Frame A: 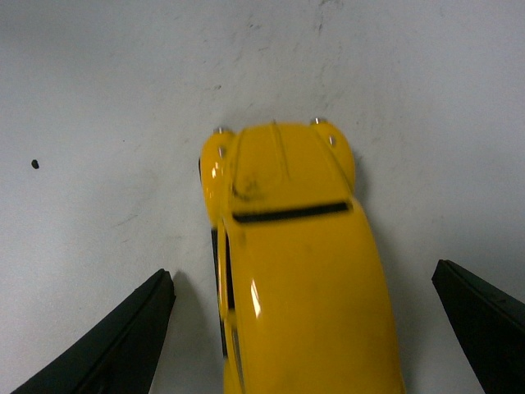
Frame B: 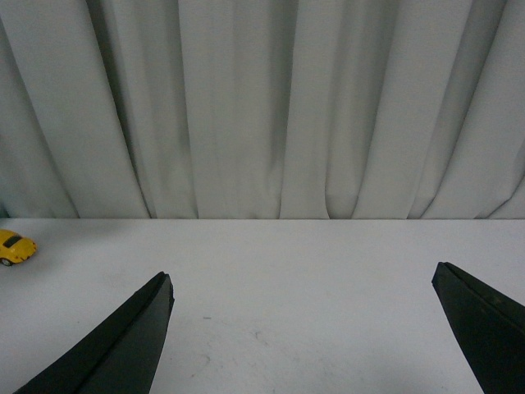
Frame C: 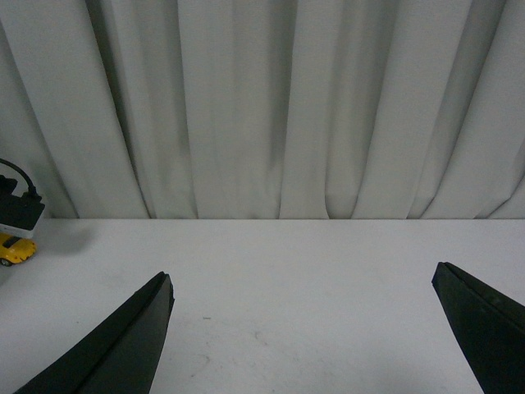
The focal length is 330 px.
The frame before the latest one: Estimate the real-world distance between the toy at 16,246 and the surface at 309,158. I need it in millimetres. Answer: 456
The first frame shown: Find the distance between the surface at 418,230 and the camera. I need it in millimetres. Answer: 116
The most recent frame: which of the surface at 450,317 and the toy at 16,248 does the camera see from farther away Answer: toy at 16,248
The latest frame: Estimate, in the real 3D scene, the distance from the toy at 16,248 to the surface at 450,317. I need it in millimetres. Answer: 575
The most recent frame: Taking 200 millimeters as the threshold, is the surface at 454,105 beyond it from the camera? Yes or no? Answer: Yes.
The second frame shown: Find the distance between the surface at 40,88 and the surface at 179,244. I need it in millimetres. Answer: 295
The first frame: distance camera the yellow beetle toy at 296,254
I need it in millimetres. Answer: 80
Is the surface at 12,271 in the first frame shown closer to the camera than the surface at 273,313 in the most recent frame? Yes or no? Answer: Yes.
